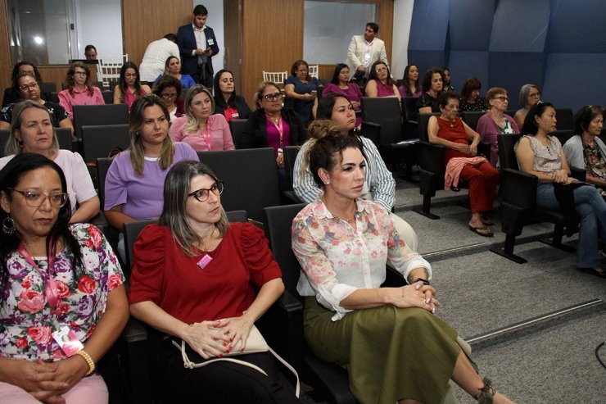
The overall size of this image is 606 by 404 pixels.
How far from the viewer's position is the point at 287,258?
2.30 metres

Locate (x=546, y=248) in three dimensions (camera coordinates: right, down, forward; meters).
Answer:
(1.84, 0.35, 4.20)

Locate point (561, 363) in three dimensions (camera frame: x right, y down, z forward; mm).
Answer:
(1262, 788, 2709)

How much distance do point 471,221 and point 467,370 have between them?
273 centimetres

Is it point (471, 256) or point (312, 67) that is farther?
point (312, 67)

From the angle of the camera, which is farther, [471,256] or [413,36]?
[413,36]

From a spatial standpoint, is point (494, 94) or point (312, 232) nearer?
point (312, 232)

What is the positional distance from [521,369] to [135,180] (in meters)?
2.11

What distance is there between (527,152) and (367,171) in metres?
1.52

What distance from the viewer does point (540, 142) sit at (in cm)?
401

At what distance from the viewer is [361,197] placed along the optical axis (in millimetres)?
3092

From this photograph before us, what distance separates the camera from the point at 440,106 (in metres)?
5.03

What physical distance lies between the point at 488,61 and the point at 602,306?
5317 mm

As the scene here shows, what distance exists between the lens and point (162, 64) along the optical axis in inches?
310

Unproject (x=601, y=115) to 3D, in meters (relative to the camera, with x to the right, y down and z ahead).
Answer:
(2.15, -0.62, 3.98)

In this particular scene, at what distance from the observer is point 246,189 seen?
3186mm

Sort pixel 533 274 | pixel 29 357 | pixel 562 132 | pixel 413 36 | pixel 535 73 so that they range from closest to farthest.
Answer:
pixel 29 357
pixel 533 274
pixel 562 132
pixel 535 73
pixel 413 36

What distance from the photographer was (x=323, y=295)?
2041 mm

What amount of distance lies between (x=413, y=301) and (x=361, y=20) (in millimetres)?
9593

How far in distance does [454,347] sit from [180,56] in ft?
24.3

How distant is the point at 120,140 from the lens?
3.86m

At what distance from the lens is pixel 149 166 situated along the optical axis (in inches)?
113

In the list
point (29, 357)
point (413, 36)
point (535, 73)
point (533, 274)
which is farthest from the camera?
point (413, 36)
